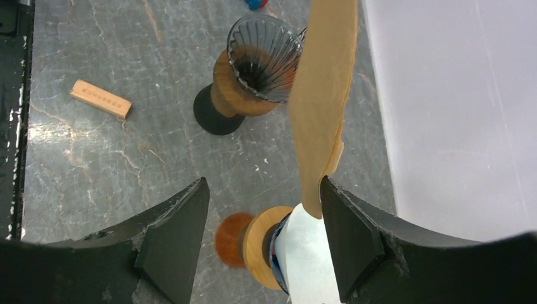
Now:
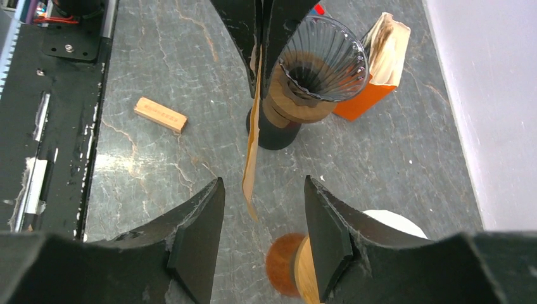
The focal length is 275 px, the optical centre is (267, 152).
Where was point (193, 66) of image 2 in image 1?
[135, 45]
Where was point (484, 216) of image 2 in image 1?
[395, 188]
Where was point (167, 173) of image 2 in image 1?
[112, 160]
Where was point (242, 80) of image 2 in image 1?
[188, 63]
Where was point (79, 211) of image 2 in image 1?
[13, 205]
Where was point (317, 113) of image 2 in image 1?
[262, 107]
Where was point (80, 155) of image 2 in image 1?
[7, 144]
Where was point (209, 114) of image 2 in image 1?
[154, 99]
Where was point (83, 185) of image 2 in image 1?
[14, 177]
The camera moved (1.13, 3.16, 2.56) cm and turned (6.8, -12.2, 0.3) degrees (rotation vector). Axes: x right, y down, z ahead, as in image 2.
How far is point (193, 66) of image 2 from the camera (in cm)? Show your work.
Same point in image 1: (135, 45)
Lens distortion: small
Corrected for the turn = (135, 45) rotated by (-6.8, 12.2, -0.3) degrees = (204, 88)
Shift in y = 88 - 66 = 22 px
Pixels from centre = 88 - 152 = -64 px
Depth = (focal length * move down - pixels from centre * move ahead) / shift = (275 * 3.16 - (-64) * 2.56) / 22 = (869 - (-163.84)) / 22 = 1032.84 / 22 = 46.9 cm
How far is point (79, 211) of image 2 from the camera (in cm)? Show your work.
Same point in image 1: (13, 205)
Lens distortion: small
Corrected for the turn = (13, 205) rotated by (-6.8, 12.2, -0.3) degrees = (100, 230)
Shift in x = 100 - 79 = 21 px
Pixels from centre = 100 - 267 = -167 px
Depth = (focal length * move right - pixels from centre * move ahead) / shift = (275 * 1.13 - (-167) * 2.56) / 21 = (310.75 - (-427.52)) / 21 = 738.27 / 21 = 35.2 cm
